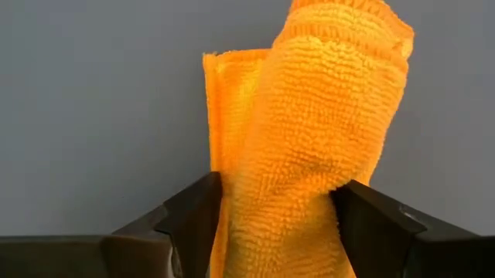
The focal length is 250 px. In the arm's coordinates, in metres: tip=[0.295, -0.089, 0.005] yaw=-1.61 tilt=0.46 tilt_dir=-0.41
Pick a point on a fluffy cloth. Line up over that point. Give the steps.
Fluffy cloth: pixel (325, 139)
Where the gripper would land: (272, 184)
Offset right in the image ≈ 0.010 m
Offset up in the image ≈ 0.017 m
Image right, in the arm's axes = (cos(yaw), sin(yaw)) = (cos(-1.61), sin(-1.61)) = (-0.039, -0.999)
Image up, in the arm's axes = (-sin(yaw), cos(yaw)) = (0.999, -0.039)
Move = offset right × image right + offset up × image up = 0.010 × (-0.039, -0.999) + 0.017 × (0.999, -0.039) = (0.017, -0.011) m
New position = tip + move = (0.295, -0.089) + (0.017, -0.011) = (0.312, -0.100) m
Length of the move = √(0.017² + (-0.011)²) = 0.02025 m
Lined up to begin with (within 0.02 m)? 0.02025 ≥ 0.02, so no
